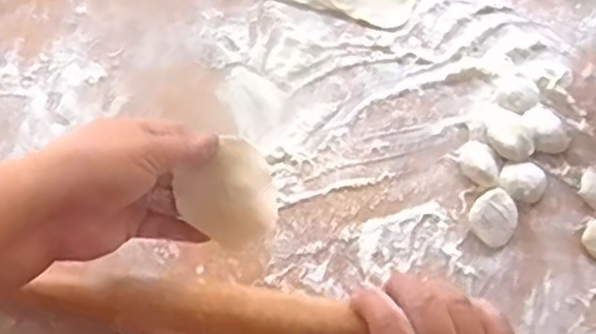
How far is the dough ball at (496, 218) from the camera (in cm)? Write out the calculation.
Edge pixels: (475, 237), (513, 200)
True span ≈ 3.5 cm
Span in pixels = √((513 − 475)² + (237 − 200)²) = 53 px
Focal length ≈ 690 px
Distance = focal length × true span ÷ span in pixels = 690 × 3.5 ÷ 53 = 45.6 cm
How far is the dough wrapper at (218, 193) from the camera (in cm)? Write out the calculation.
Edge pixels: (230, 136), (230, 249)
True span ≈ 6.7 cm
Span in pixels = 249 − 136 = 113 px
Distance = focal length × true span ÷ span in pixels = 690 × 6.7 ÷ 113 = 40.9 cm
